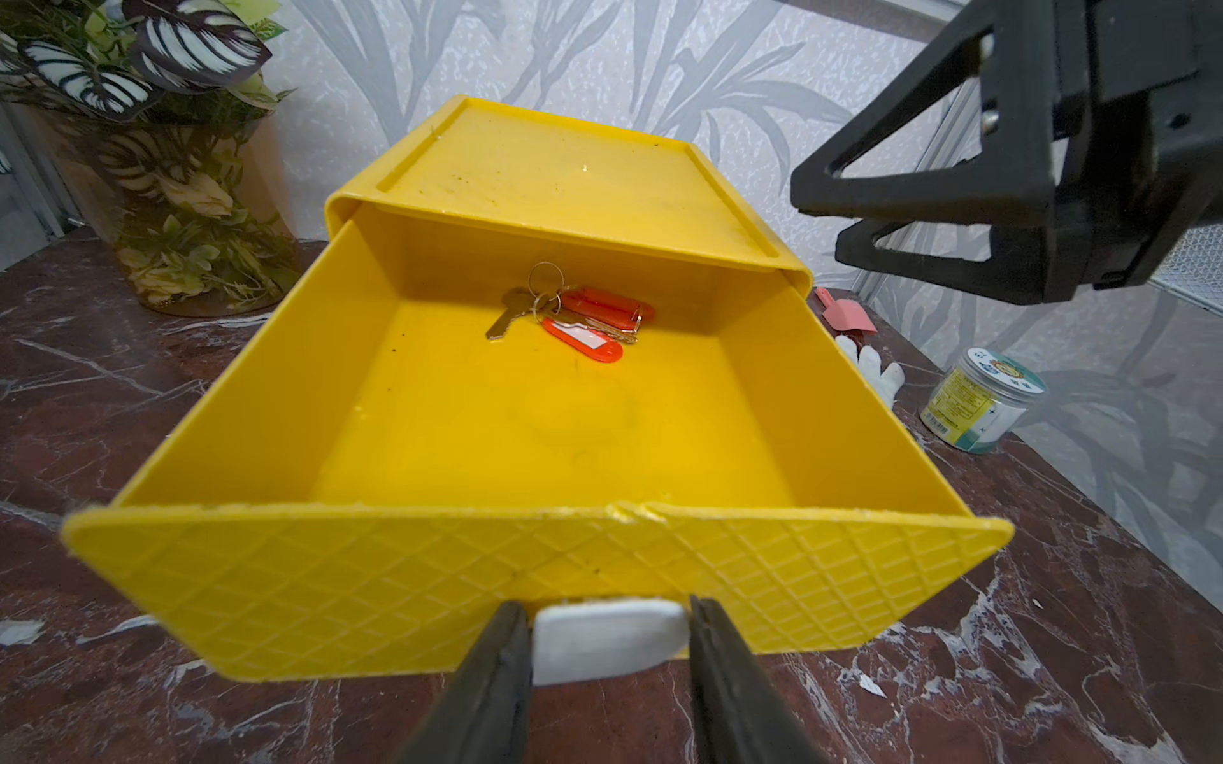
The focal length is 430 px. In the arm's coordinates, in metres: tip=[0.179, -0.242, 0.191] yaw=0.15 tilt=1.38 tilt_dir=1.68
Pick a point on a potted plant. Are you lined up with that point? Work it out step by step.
Potted plant: at (137, 77)
Where the gripper would land if it went straight down: (608, 622)
Offset right in the picture ≈ -0.322 m
Offset up in the picture ≈ 0.296 m
Picture right, in the arm's axes = (cos(yaw), sin(yaw)) = (cos(0.15), sin(0.15)) = (0.989, 0.149)
Picture up, in the arm's axes = (-sin(yaw), cos(yaw)) = (-0.149, 0.989)
Move = offset right · picture right + offset up · picture up = -0.322 · (0.989, 0.149) + 0.296 · (-0.149, 0.989) = (-0.363, 0.245) m
Goal = tip + move = (0.179, -0.242) + (-0.363, 0.245) = (-0.184, 0.003) m
Distance to move = √((-0.363)² + 0.245²) = 0.438 m
Lined up (within 0.02 m)? 0.438 ≥ 0.02, so no
